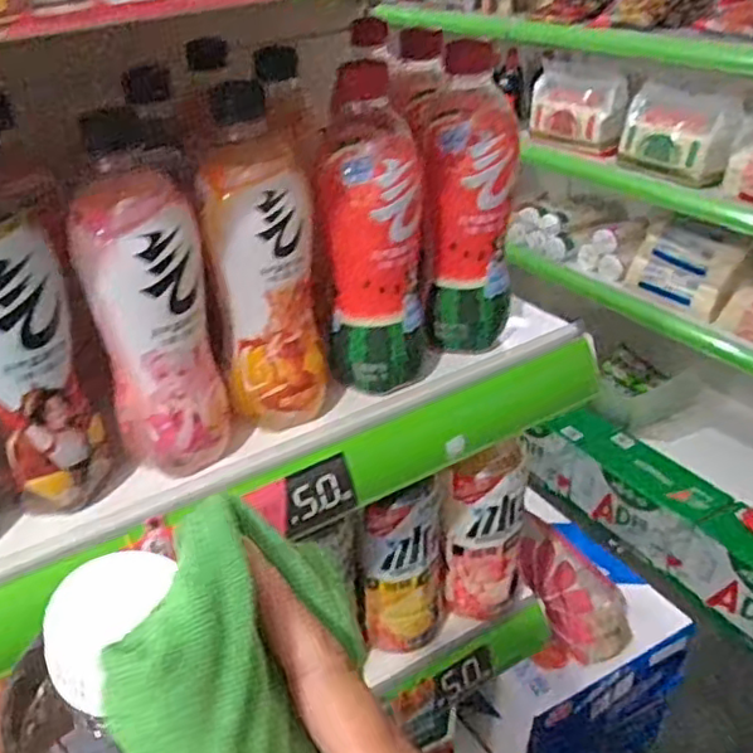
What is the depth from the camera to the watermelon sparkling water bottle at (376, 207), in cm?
47.0
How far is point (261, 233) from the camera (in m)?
0.420
